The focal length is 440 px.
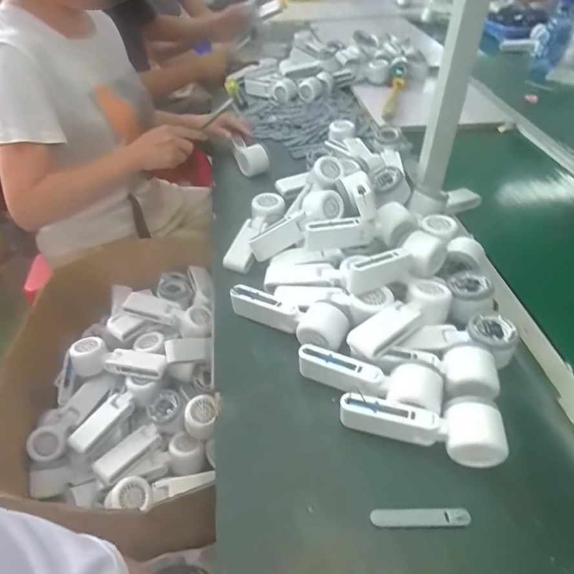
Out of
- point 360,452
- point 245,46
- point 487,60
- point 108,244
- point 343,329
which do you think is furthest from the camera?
point 487,60

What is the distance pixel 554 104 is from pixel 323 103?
3.147ft

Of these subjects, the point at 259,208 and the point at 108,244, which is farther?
the point at 108,244

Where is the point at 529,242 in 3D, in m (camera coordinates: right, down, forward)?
(0.388, -0.072, 0.711)

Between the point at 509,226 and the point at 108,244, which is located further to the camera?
the point at 108,244

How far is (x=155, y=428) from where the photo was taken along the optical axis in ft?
2.349

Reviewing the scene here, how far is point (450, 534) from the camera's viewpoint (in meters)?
0.428

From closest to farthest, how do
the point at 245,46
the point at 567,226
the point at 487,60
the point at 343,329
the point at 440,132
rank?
1. the point at 343,329
2. the point at 567,226
3. the point at 440,132
4. the point at 245,46
5. the point at 487,60

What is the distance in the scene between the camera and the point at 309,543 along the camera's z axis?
1.405 feet

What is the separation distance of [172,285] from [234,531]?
0.510 m

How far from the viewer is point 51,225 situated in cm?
88.1

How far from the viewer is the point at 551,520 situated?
44.2 cm

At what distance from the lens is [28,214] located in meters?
0.823

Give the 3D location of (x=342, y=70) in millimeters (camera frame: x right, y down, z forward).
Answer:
(161, -628, 1257)

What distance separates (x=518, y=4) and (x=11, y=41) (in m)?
2.162

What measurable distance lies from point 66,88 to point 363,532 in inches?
31.77

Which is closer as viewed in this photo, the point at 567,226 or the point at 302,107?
the point at 567,226

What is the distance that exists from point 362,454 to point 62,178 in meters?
0.687

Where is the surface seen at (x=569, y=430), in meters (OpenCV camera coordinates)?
(0.309, 0.158, 0.495)

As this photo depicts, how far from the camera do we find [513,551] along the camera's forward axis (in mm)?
420

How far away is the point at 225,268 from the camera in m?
0.700

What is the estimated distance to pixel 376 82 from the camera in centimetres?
129.9

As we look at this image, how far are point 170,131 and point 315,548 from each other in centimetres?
66.6
